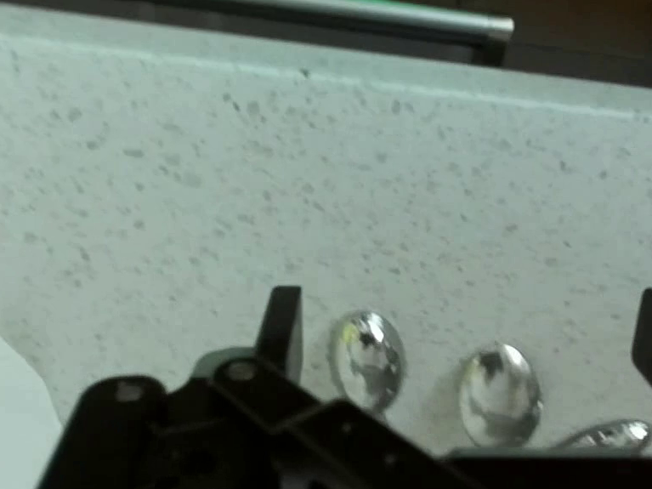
<question>Any idea how far pixel column 332, row 434 is from the counter at column 395, row 185? Give it in centimeters. Tell me briefly.</question>
<answer>12.8 centimeters</answer>
<question>Estimate the true distance between pixel column 493, row 384 and pixel column 454, row 25. Give it in centimeters. Tell me briefly.</question>
<answer>~14.6 centimeters</answer>
<question>I want to know how far pixel column 458, row 137 is from pixel column 267, row 9. Give it in centimeters. Answer in a sentence.</question>
<answer>I'd say 10.1 centimeters.</answer>
